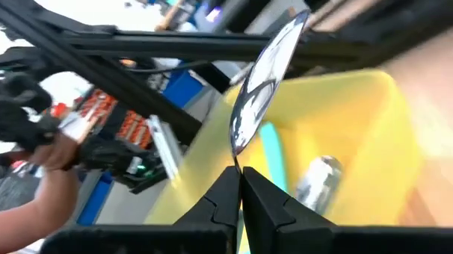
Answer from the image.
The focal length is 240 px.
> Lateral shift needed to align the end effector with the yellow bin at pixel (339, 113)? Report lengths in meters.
The lateral offset of the yellow bin at pixel (339, 113) from the gripper fingertips is 0.080m right.
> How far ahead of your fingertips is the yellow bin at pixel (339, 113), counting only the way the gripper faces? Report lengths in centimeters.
To be level with the yellow bin at pixel (339, 113), the gripper must still advance 7.9cm.
